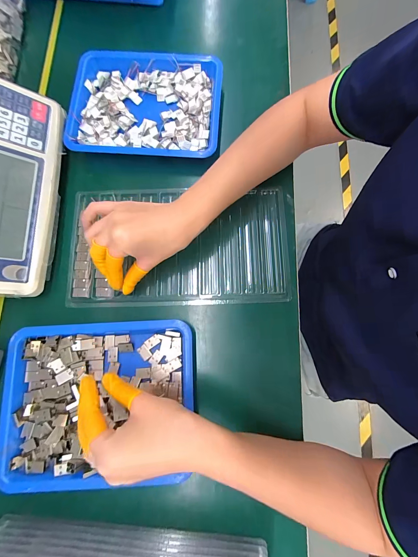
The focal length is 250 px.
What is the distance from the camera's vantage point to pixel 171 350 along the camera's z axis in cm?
31.7

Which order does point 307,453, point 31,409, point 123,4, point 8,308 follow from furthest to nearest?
point 123,4 > point 8,308 > point 31,409 > point 307,453

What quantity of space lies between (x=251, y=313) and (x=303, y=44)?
5.599ft

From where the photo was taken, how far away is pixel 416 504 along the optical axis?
0.200 m

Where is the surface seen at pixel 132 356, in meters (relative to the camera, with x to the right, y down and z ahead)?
(-0.094, 0.097, 0.323)

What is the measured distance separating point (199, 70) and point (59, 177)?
0.874ft

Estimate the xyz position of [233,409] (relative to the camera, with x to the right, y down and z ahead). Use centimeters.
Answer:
(3.2, 16.7, 32.4)

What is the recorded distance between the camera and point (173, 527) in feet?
0.972

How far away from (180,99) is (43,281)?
1.082ft

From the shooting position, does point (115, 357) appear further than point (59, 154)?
No

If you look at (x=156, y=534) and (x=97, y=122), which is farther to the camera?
(x=97, y=122)

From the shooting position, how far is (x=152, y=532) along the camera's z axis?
28.8 cm

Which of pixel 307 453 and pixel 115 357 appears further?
pixel 115 357

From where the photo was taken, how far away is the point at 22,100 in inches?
13.36

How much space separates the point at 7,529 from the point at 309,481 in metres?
0.321

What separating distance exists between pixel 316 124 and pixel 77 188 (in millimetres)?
342

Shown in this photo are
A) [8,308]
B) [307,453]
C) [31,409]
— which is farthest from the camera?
[8,308]

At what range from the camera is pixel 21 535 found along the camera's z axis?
28.1 centimetres

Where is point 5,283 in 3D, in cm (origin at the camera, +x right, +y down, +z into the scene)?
(-23.4, 0.4, 30.5)

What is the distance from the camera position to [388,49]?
21.3cm

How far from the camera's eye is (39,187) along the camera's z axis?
0.337 m

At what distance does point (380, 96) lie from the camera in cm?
22.4

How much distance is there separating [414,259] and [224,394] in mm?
260
